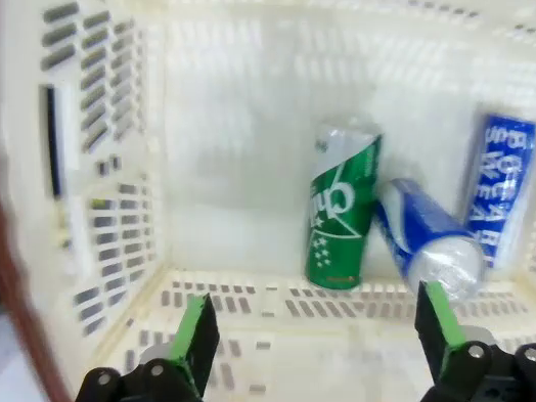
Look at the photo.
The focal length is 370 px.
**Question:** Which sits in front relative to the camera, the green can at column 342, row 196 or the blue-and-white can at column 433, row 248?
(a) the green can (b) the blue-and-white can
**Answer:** b

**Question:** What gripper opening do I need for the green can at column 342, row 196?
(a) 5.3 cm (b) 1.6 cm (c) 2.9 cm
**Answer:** a

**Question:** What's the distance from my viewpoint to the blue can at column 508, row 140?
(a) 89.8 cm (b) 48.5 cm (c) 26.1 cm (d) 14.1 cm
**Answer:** c

